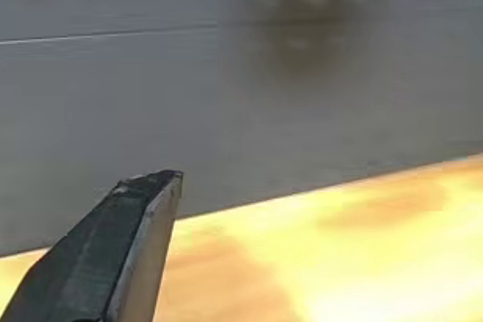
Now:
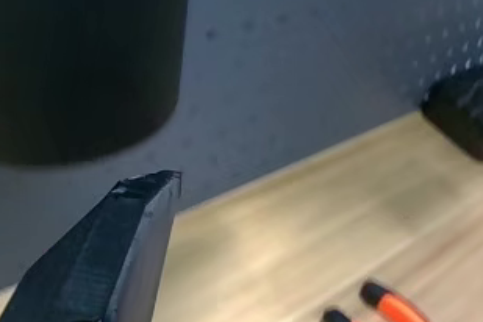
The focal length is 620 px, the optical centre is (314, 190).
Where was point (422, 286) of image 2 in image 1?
out of view
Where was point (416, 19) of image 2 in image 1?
out of view
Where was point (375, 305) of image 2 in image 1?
out of view
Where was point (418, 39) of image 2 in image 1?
out of view
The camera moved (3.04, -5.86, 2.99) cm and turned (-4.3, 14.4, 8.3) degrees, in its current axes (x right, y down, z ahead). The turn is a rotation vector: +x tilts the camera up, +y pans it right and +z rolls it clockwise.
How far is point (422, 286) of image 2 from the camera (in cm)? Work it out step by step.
Match in image 1: out of view, so can't triangulate
Estimated depth ≈ 39.1 cm
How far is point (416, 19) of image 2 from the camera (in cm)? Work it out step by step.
Match in image 1: out of view, so can't triangulate
Estimated depth ≈ 41.7 cm
